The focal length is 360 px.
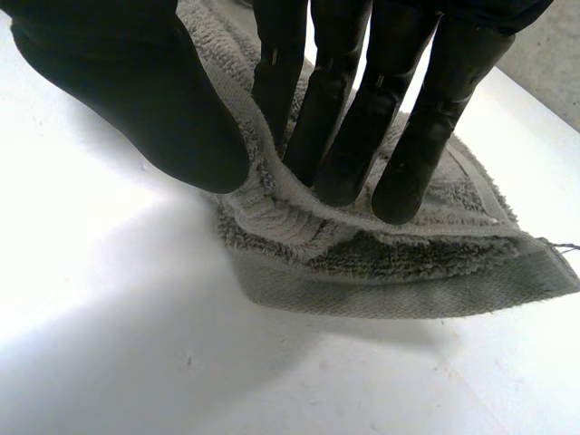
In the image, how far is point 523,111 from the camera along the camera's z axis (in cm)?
49.6

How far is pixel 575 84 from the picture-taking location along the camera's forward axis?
0.519 metres

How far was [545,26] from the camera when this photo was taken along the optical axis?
1.727 feet

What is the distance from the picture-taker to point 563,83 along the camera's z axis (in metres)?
0.529

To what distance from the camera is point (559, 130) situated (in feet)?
1.655
